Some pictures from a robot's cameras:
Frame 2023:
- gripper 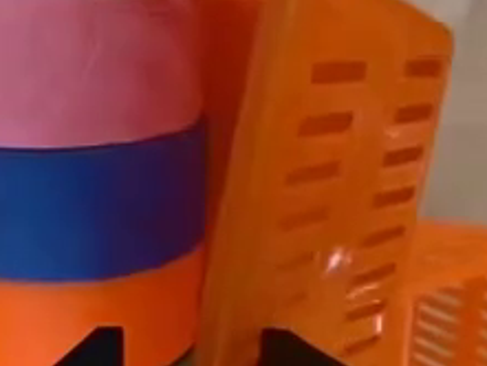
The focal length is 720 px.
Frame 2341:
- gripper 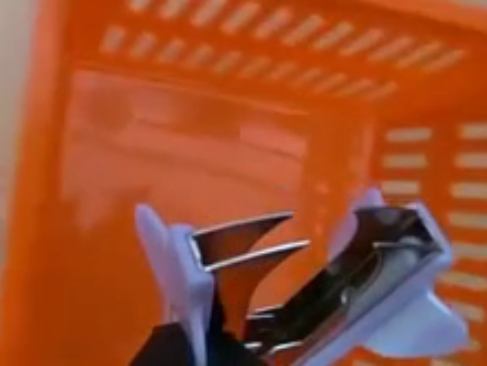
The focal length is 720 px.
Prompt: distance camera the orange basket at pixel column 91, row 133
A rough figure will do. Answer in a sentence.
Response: From where the picture was taken, the orange basket at pixel column 91, row 133 is about 18 centimetres away.

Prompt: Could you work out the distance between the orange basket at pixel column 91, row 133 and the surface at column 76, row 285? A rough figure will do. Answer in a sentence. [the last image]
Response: From the orange basket at pixel column 91, row 133 to the surface at column 76, row 285 it is 4 centimetres.

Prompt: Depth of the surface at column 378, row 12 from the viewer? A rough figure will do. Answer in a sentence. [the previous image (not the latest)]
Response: Relative to the camera, the surface at column 378, row 12 sits at a depth of 11 centimetres.

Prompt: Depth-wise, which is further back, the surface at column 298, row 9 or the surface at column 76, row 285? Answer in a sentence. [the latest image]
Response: Looking at the surface at column 298, row 9 and the surface at column 76, row 285, the one further back is the surface at column 76, row 285.

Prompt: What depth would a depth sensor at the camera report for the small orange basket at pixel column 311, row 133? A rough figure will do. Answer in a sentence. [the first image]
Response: Seen from the camera, the small orange basket at pixel column 311, row 133 lies at a depth of 11 centimetres.

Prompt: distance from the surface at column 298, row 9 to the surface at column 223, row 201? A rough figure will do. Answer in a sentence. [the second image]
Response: The 3D distance between the surface at column 298, row 9 and the surface at column 223, row 201 comes to 6 centimetres.

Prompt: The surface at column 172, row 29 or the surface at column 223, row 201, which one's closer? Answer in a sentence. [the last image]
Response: Of the surface at column 172, row 29 and the surface at column 223, row 201, the one nearer the lens is the surface at column 172, row 29.

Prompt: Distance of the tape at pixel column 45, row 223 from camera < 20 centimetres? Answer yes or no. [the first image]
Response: Yes.

